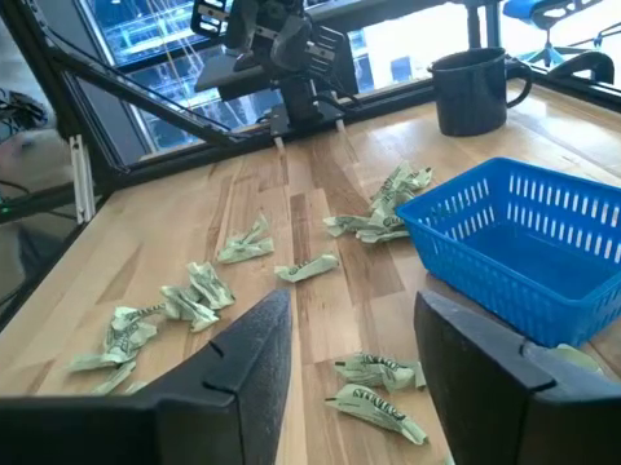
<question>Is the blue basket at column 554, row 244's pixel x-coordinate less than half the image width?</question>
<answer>no</answer>
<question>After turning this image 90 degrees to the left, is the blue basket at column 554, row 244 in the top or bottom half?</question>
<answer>top</answer>
